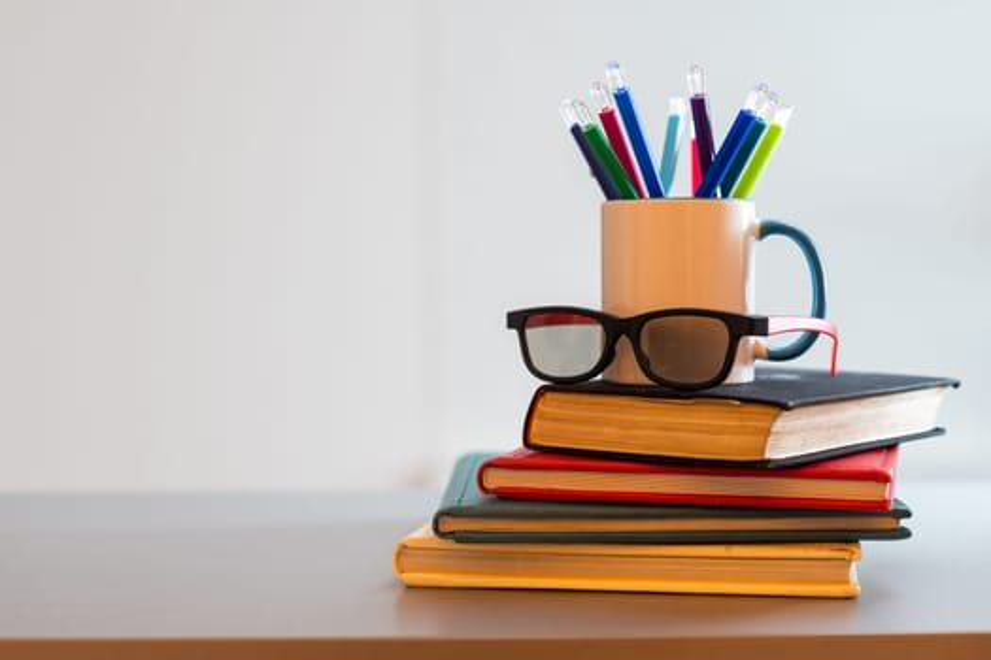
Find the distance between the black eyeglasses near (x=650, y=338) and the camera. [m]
1.069m.

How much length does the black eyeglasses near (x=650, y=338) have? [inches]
6.6in.

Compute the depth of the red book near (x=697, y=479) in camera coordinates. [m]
1.008m.

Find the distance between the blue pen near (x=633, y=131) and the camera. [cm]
109.9cm.

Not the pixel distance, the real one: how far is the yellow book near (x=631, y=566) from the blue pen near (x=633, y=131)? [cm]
24.1cm.

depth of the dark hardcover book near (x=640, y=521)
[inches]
39.6in.

